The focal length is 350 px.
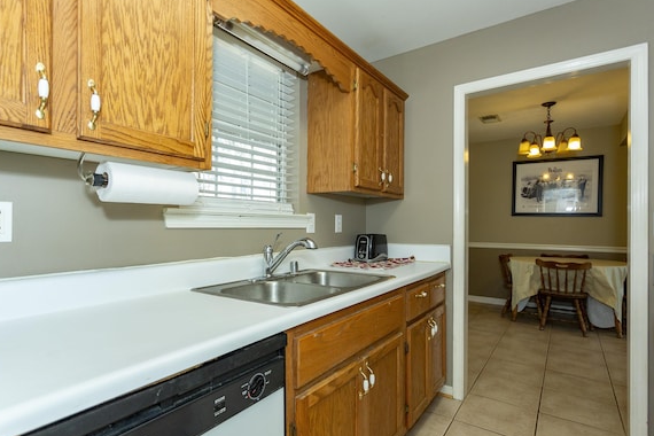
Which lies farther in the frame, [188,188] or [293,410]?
[188,188]

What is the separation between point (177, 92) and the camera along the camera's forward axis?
42.3 inches

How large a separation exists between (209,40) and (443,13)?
1.57 m

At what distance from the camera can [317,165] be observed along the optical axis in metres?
2.12

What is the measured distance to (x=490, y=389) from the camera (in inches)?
95.8

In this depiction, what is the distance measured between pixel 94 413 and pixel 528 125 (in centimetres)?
504

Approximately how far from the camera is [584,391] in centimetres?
244

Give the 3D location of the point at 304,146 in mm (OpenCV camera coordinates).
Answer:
(-138, -430, 2148)

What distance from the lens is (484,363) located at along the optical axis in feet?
9.51

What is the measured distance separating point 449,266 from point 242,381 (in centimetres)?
178

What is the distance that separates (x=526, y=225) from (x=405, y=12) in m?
3.85

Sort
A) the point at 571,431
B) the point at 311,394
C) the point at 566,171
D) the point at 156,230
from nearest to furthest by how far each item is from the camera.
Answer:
the point at 311,394 → the point at 156,230 → the point at 571,431 → the point at 566,171

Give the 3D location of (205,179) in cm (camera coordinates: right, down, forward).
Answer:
(-55, -17, 160)

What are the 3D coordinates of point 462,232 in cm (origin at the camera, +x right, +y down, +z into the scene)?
(89, 10, 236)

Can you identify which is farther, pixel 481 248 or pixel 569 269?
pixel 481 248

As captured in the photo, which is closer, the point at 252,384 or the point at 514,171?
the point at 252,384

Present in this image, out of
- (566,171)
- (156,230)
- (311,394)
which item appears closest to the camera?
(311,394)

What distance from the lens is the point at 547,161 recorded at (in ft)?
16.0

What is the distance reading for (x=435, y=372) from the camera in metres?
2.15

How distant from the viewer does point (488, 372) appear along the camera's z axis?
8.90 feet

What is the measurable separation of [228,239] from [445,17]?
1.83 m

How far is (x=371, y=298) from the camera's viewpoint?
4.71 ft

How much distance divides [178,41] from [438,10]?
166 cm
